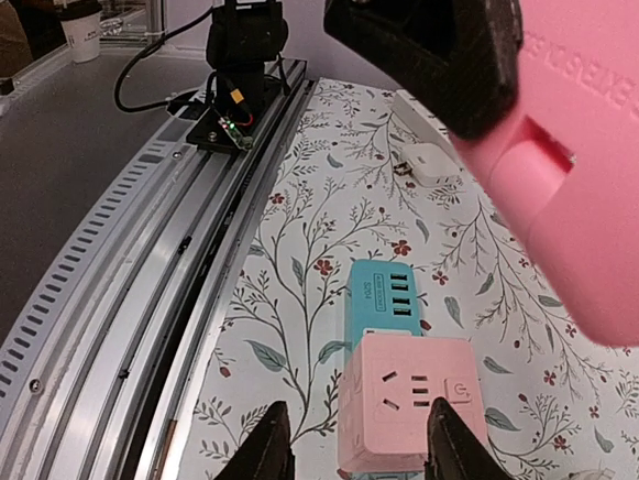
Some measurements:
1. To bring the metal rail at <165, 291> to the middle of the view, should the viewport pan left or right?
Left.
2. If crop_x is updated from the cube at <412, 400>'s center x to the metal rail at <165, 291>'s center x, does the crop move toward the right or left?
Left.
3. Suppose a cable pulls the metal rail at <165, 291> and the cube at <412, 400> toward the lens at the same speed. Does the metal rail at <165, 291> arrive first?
No.
